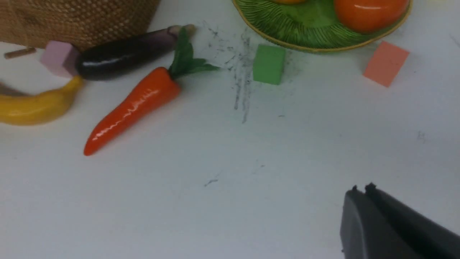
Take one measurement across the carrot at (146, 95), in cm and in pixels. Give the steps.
Physical size ≈ 18.5 cm
Endpoints: (83, 152), (193, 55)
Size in the image = √((193 − 83)² + (152 − 55)²) = 147 px
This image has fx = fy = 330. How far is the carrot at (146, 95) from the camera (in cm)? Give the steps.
Depth = focal length × physical size / size in the image = 330 × 18.5 / 147 = 41.5 cm
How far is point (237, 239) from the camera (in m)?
0.357
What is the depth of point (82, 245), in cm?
36.9
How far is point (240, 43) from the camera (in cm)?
46.3
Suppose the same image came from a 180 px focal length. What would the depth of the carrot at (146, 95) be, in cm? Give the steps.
Depth = focal length × physical size / size in the image = 180 × 18.5 / 147 = 22.7 cm
